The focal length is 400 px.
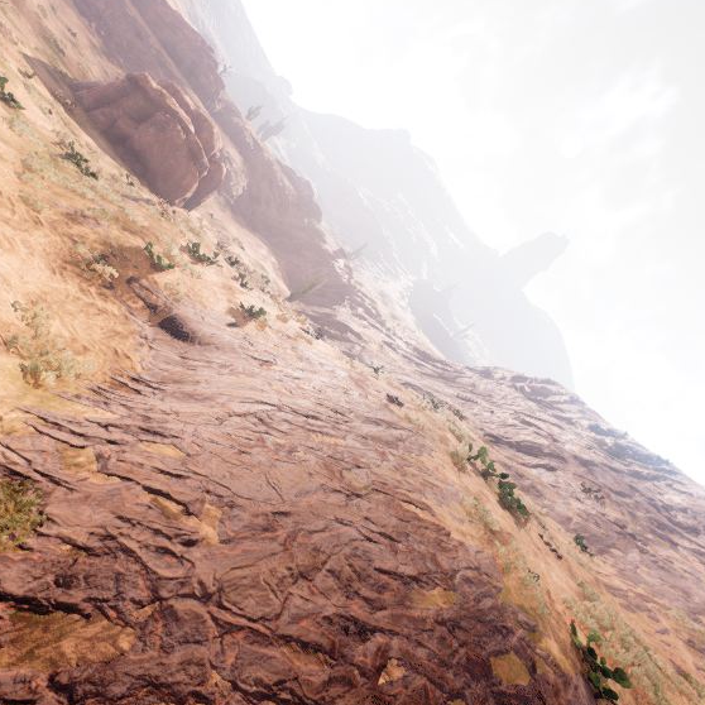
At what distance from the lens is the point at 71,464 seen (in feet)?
13.8

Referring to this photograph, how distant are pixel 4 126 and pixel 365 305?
147 ft

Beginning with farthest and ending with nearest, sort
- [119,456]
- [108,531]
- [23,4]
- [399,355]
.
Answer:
1. [399,355]
2. [23,4]
3. [119,456]
4. [108,531]

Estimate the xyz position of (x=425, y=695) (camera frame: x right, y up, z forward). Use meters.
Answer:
(0.68, -3.22, 3.81)

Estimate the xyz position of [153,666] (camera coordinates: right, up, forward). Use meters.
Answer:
(-1.46, -2.31, 2.99)

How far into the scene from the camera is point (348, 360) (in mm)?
13518

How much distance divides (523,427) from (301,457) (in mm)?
26177

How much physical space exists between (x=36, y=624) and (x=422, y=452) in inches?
265

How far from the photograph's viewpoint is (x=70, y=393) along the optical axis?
18.2ft

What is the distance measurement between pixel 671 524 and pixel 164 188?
122ft

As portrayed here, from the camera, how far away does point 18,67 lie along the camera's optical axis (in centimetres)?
1576

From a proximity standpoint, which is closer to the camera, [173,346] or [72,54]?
[173,346]

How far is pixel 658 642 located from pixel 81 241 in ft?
53.1

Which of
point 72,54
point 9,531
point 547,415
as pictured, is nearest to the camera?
point 9,531

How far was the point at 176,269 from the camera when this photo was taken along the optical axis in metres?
10.8

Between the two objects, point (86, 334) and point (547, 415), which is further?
point (547, 415)

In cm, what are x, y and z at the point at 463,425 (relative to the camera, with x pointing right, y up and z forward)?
(603, -395, 2207)

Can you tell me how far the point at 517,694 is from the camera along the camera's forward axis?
4262mm

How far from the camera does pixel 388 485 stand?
20.8ft

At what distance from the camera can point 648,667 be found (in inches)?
286

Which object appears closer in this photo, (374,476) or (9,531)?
(9,531)

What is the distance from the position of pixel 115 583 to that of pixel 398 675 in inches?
106

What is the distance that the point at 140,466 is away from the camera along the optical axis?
14.8 feet
